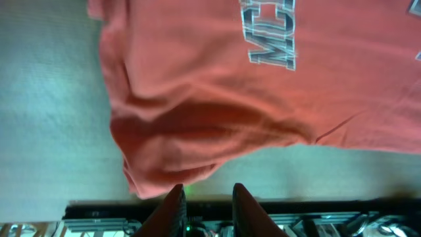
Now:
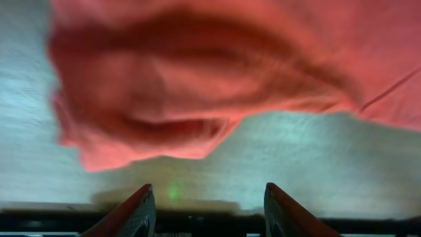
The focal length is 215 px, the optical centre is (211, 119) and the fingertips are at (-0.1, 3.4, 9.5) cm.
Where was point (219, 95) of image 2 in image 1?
[213, 152]
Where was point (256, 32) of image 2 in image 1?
[236, 109]
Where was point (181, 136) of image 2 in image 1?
[192, 174]
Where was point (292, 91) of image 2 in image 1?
[261, 142]
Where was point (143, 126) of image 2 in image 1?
[170, 173]
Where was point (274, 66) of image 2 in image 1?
[248, 129]
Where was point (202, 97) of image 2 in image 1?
[204, 155]
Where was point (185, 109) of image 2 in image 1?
[193, 163]
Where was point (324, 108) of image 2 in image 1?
[287, 144]
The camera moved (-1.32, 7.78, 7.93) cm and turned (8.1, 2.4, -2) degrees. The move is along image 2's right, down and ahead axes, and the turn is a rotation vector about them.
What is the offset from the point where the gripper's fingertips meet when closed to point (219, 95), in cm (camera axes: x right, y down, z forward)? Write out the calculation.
In image 1: (213, 152)
Lens distortion: small
Without the rotation = (213, 152) rotated by (-8.1, -2.4, 2) degrees = (202, 184)
Parallax in y = 184 − 95 = 89 px
Pixels from centre = 184 − 119 = 65 px
Depth = (focal length × move down − pixels from centre × move ahead) ÷ parallax = (215 × 7.78 − 65 × 7.93) ÷ 89 = (1672.7 − 515.45) ÷ 89 = 1157.25 ÷ 89 = 13.0 cm
Right of the camera = (x − centre x) × depth ÷ focal length = (219 − 211) × 13.0 ÷ 215 = 0.5 cm
Down from the camera = (y − centre y) × depth ÷ focal length = (95 − 119) × 13.0 ÷ 215 = -1.5 cm
Offset = (right, down, depth) − fingertips = (0.5, -1.5, 13.0) − (-0.1, 3.4, 9.5) = (0.6, -4.9, 3.5) cm
Between the fingers? no
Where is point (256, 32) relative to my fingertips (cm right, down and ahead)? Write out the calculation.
In image 1: (236, 109)
Lens distortion: small
Without the rotation = (236, 109) rotated by (-8.1, -2.4, 2) degrees = (227, 140)
Parallax in y = 140 − 32 = 108 px
Pixels from centre = 140 − 119 = 21 px
Depth = (focal length × move down − pixels from centre × move ahead) ÷ parallax = (215 × 7.78 − 21 × 7.93) ÷ 108 = (1672.7 − 166.53) ÷ 108 = 1506.17 ÷ 108 = 13.9 cm
Right of the camera = (x − centre x) × depth ÷ focal length = (256 − 211) × 13.9 ÷ 215 = 2.9 cm
Down from the camera = (y − centre y) × depth ÷ focal length = (32 − 119) × 13.9 ÷ 215 = -5.6 cm
Offset = (right, down, depth) − fingertips = (2.9, -5.6, 13.9) − (-0.1, 3.4, 9.5) = (3.0, -9.0, 4.4) cm
Between the fingers? no
